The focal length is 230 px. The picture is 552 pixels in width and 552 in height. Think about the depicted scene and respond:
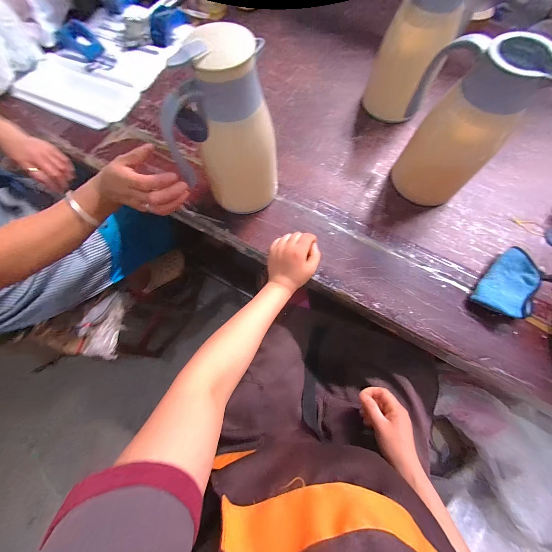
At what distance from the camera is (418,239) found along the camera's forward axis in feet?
1.55

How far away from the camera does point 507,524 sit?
0.49 metres

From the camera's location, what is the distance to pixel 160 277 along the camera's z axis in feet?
3.01

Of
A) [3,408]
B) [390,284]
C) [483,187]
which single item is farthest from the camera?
[3,408]

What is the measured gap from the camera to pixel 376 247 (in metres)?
0.47

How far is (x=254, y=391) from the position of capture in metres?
0.45

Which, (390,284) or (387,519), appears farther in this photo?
(390,284)

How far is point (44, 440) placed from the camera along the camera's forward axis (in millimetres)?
1177

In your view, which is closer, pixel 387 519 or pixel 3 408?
pixel 387 519

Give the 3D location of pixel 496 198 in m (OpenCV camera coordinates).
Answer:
(0.476, -0.167, 0.505)

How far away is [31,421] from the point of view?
1.17 m

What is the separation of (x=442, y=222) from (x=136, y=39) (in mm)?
894

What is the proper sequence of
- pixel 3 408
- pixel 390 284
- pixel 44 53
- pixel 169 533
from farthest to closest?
1. pixel 3 408
2. pixel 44 53
3. pixel 390 284
4. pixel 169 533

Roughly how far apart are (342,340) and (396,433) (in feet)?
0.69

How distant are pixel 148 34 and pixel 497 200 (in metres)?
0.97

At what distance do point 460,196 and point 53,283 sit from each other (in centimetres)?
90.4

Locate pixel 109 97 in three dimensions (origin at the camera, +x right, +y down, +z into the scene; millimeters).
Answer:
(-416, -446, 584)

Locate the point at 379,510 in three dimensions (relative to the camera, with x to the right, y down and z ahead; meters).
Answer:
(0.084, 0.191, 0.190)

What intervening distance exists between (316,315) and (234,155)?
1.256 feet

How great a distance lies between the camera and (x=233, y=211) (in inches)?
18.71

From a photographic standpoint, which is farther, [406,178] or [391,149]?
[391,149]

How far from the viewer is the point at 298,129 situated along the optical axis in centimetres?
57.3

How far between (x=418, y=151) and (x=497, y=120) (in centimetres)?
10.9
